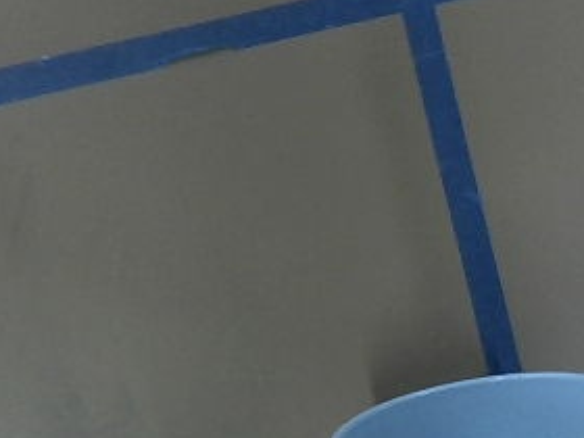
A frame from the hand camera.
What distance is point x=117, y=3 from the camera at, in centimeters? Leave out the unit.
28.1
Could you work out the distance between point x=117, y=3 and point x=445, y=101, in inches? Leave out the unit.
3.8
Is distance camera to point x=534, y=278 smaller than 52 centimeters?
yes
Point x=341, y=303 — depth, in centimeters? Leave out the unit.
28.2
